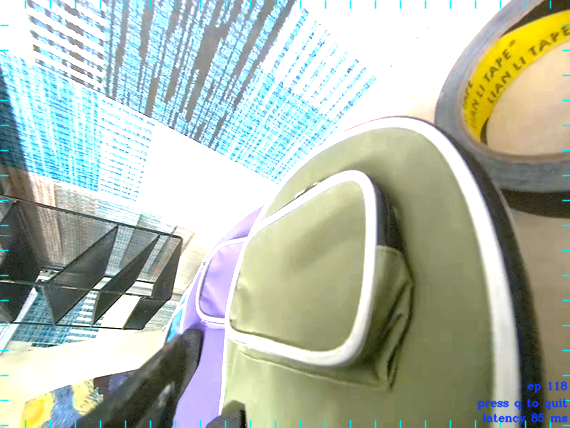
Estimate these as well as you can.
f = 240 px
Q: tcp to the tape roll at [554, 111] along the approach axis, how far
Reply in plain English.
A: Roughly 6.6 centimetres.
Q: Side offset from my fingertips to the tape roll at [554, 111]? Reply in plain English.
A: 12.6 centimetres to the right or so.
